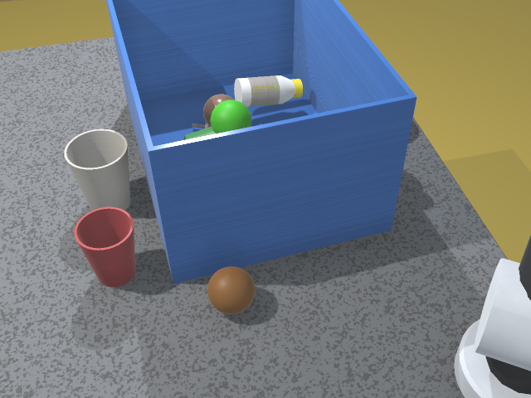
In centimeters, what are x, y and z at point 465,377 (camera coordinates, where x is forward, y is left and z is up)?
(66.4, -21.1, -18.9)

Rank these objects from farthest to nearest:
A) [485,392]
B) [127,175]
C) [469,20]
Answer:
[469,20]
[127,175]
[485,392]

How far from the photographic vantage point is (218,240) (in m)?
0.761

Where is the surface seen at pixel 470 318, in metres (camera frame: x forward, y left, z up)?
(0.750, -0.245, -0.143)

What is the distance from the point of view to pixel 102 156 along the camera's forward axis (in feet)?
2.874

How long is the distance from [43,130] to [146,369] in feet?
1.592

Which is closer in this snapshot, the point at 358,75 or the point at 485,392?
the point at 485,392

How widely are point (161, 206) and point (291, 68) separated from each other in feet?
1.654

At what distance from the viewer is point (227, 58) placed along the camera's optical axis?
1055 millimetres

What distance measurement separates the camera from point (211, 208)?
0.720 meters

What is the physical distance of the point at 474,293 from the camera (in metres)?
0.775

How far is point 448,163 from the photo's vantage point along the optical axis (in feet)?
7.198

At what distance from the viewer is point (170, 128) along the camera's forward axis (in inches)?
39.69

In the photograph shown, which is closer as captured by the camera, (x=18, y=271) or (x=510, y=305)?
(x=510, y=305)

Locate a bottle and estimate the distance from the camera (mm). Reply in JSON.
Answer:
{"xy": [266, 90], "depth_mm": 969}

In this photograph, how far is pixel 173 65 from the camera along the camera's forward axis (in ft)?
3.388

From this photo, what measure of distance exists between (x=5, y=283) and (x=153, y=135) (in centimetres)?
32.6

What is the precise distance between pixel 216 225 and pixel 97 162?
9.41 inches
